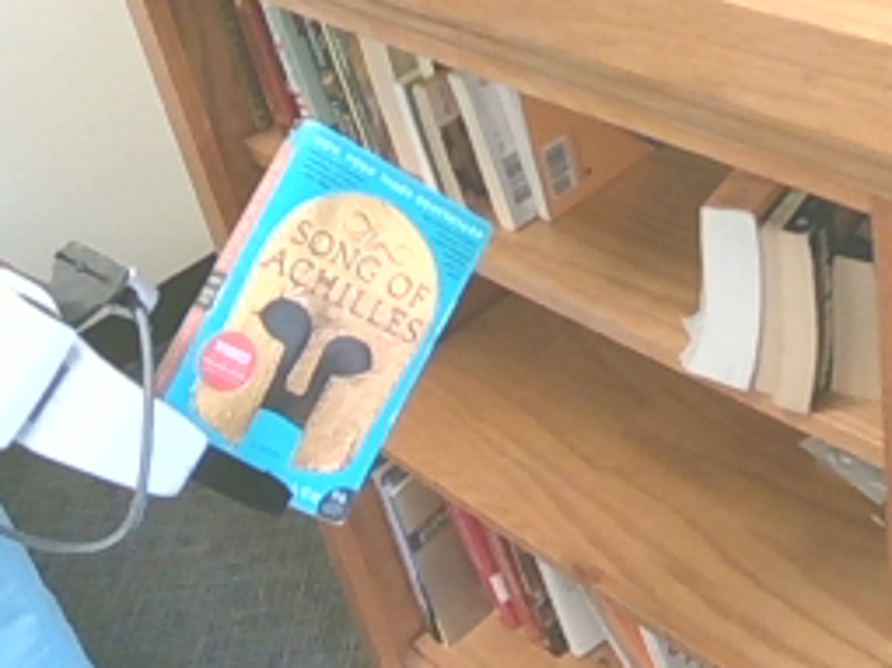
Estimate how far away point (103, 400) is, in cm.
63.8
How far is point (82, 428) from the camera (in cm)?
63.4
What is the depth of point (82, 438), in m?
0.634
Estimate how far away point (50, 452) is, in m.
0.629
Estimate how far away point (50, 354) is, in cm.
63.0
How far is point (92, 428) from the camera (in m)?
0.636
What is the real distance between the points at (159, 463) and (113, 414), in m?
0.033
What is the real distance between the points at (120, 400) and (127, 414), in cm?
0.8
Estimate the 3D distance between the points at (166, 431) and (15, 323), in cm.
8.6
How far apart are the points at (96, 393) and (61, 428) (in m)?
0.022
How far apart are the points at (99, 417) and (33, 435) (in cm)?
3.0
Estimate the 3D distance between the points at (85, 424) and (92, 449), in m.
0.012
